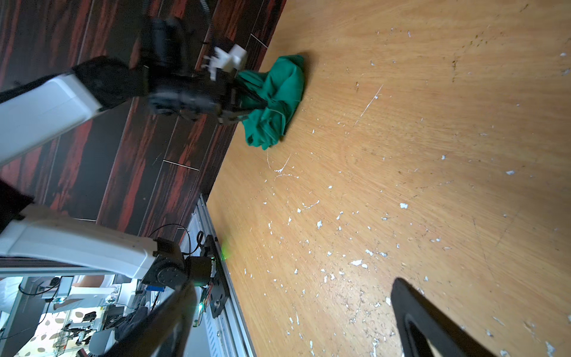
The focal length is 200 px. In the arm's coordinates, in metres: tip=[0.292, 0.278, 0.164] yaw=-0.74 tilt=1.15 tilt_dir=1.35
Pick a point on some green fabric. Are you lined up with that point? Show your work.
Green fabric: at (278, 95)
Spot straight below the gripper: (407, 282)
Offset right in the image ≈ -0.148 m
Offset up in the image ≈ 0.309 m
Image right, in the arm's axes = (cos(yaw), sin(yaw)) = (cos(-0.74), sin(-0.74)) = (0.738, -0.674)
Image up, in the arm's axes = (-sin(yaw), cos(yaw)) = (0.674, 0.738)
Move = offset right × image right + offset up × image up = -0.148 × (0.738, -0.674) + 0.309 × (0.674, 0.738) = (0.099, 0.328) m
Target = tip + move = (0.292, 0.278) + (0.099, 0.328) = (0.391, 0.606) m
Distance to move = √(0.099² + 0.328²) = 0.343 m
Lined up (within 0.02 m)? 0.343 ≥ 0.02, so no
